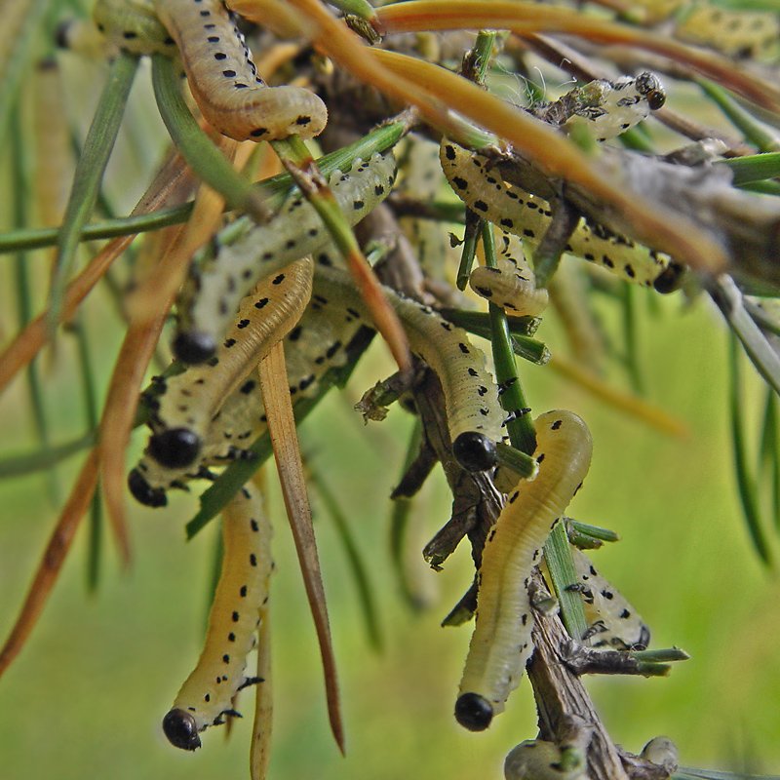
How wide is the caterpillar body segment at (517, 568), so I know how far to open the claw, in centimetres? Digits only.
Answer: 0.3
